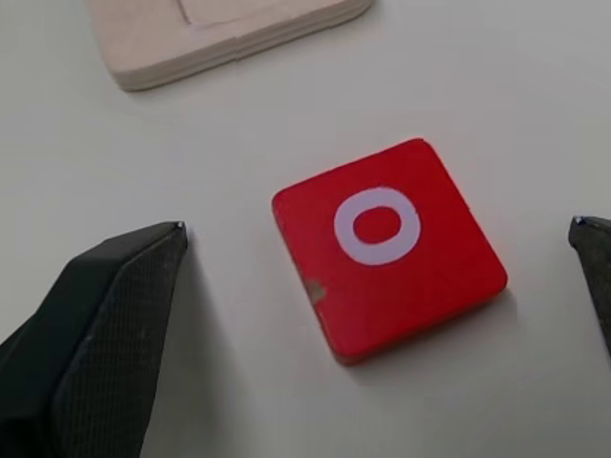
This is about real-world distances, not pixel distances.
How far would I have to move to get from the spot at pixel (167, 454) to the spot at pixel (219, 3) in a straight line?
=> 3.7 inches.
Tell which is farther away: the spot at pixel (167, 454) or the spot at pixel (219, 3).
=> The spot at pixel (219, 3).
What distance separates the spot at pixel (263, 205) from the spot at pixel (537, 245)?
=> 2.0 inches.
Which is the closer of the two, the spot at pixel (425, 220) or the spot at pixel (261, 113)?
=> The spot at pixel (425, 220).
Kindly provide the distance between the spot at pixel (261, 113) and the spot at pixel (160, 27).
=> 1.2 inches.
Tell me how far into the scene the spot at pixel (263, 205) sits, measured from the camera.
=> 4.4 inches.
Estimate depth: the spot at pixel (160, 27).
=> 4.9 inches.
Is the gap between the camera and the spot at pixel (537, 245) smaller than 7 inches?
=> Yep.
